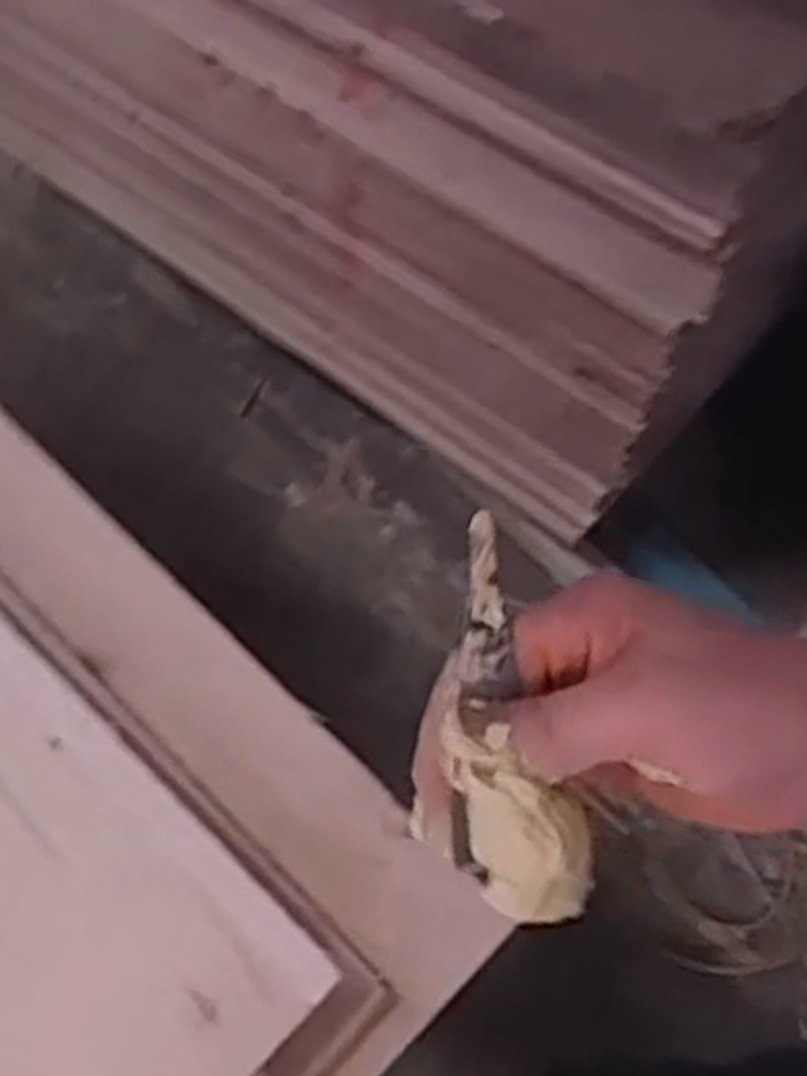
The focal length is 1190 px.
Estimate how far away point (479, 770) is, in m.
0.368
